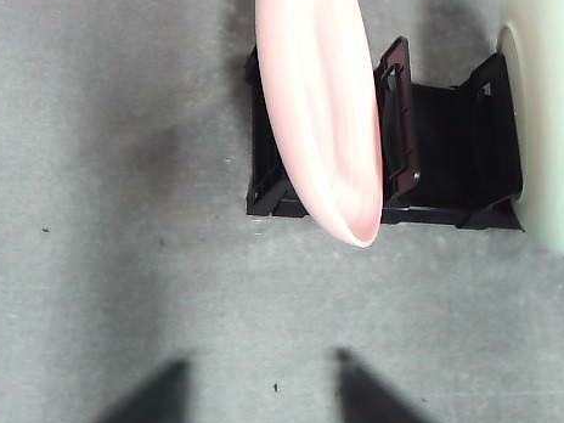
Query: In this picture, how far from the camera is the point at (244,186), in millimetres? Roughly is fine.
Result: 401 millimetres.
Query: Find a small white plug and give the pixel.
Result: I don't see any small white plug in this image.
